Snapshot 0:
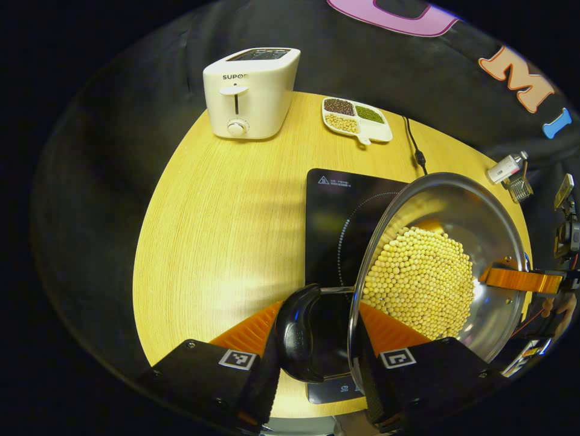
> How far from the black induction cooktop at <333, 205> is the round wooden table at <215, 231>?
About 6 in, straight-line.
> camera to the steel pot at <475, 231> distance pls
Close to 7 in.
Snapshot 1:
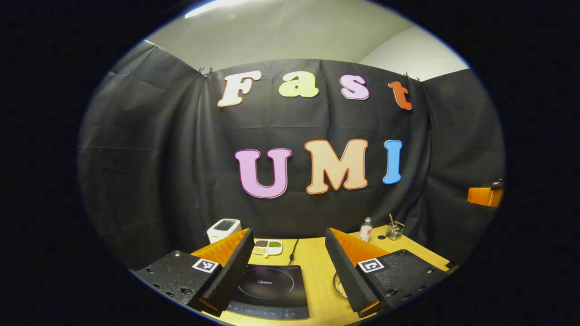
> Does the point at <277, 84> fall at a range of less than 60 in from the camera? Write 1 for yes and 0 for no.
1
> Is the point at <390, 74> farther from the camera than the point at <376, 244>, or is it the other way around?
The point at <390, 74> is deeper.
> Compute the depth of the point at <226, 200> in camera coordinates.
Maybe 31 in.
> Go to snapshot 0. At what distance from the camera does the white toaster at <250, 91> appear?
I'd say 8 in.
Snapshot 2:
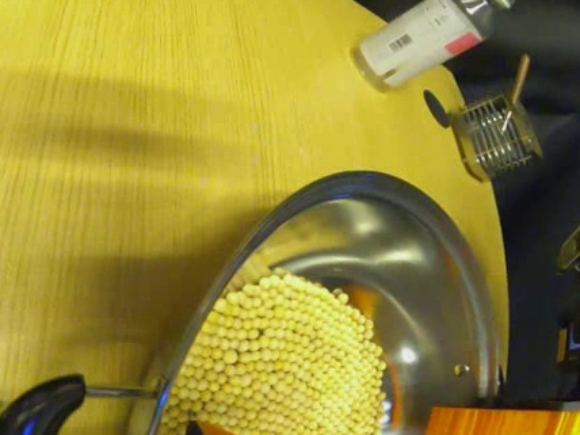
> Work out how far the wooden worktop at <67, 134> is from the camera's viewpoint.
I'd say 7 in.
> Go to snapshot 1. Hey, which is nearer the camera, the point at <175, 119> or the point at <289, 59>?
The point at <175, 119>.
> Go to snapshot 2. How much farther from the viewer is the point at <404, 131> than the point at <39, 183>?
About 10 in.
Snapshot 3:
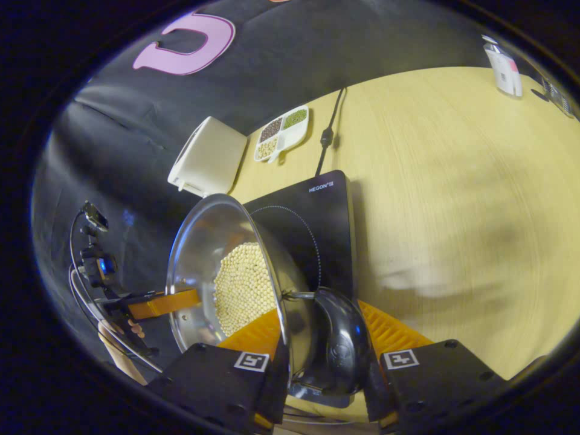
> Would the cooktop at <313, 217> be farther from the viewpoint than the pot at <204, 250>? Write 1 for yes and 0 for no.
0
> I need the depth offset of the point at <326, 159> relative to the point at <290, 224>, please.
Roughly 3 in farther from the camera.
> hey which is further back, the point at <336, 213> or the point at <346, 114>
Looks like the point at <346, 114>.
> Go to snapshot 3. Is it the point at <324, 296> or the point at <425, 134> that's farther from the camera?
The point at <425, 134> is farther.
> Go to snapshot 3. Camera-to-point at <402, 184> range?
8 in or so.
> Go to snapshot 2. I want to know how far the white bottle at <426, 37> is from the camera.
I'd say 13 in.
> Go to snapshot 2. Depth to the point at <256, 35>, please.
About 12 in from the camera.
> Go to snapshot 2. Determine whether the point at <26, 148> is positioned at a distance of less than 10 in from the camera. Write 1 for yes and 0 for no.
1
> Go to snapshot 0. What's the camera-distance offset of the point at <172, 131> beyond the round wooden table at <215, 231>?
Roughly 9 in farther from the camera.
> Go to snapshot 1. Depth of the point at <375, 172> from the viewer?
28 in.
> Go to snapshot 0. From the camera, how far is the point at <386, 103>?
Somewhere near 15 in.
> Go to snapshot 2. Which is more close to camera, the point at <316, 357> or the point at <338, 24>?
Going with the point at <316, 357>.
